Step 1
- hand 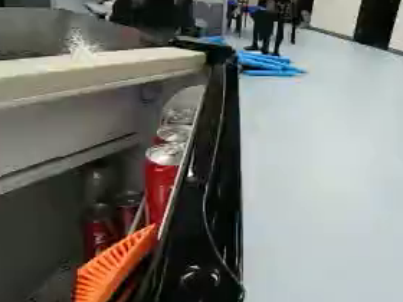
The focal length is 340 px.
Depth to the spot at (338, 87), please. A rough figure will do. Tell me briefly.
Roughly 3.5 m from the viewpoint.
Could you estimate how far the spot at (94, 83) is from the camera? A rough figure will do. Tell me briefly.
It's about 0.4 m away.
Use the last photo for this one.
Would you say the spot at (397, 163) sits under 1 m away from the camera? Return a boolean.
False
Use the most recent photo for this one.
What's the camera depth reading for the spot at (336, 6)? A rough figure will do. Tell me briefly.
7.0 m or so.
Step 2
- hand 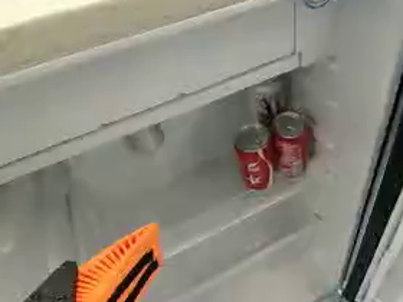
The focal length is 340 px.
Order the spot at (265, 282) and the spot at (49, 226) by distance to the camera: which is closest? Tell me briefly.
The closer one is the spot at (49, 226).
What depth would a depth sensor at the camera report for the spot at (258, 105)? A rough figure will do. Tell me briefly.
Maybe 0.5 m.
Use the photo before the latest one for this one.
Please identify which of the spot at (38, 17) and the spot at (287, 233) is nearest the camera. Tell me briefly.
The spot at (38, 17) is nearer the lens.
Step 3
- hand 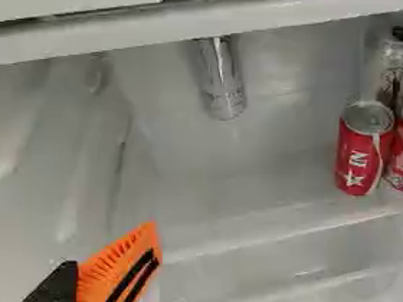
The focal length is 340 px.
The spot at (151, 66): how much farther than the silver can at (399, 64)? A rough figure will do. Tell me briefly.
About 0.2 m.
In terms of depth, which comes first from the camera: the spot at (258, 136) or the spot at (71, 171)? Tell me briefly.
The nearer one is the spot at (71, 171).
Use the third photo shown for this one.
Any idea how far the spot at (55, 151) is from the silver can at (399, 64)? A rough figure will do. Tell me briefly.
Estimated: 0.3 m.
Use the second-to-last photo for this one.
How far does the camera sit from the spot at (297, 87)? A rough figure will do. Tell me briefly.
About 0.5 m.
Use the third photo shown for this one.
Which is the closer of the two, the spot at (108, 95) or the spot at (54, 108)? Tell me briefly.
The spot at (54, 108) is the nearer one.
